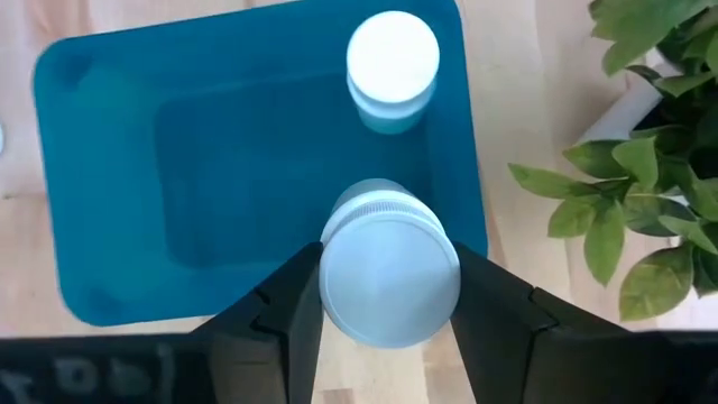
The photo places the point at (522, 375) at a depth of 6.3 cm.
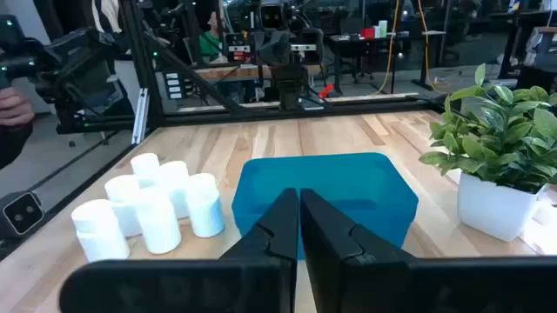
The photo places the point at (458, 251) at a depth of 30.2 cm.
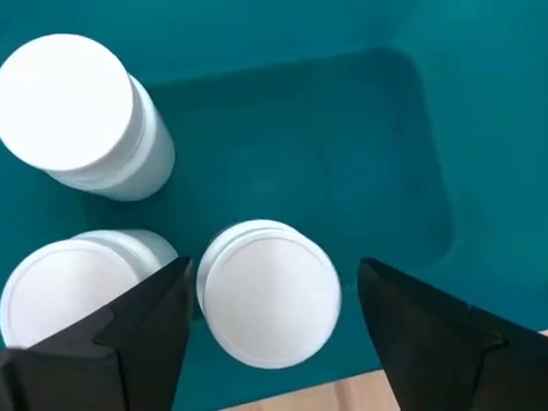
The photo places the point at (297, 19) at a depth of 16.1 cm.
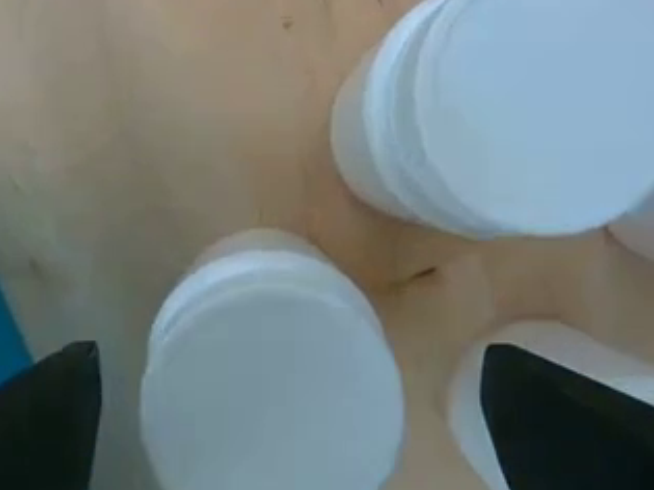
The photo places the point at (416, 40) at a depth of 9.9 cm.
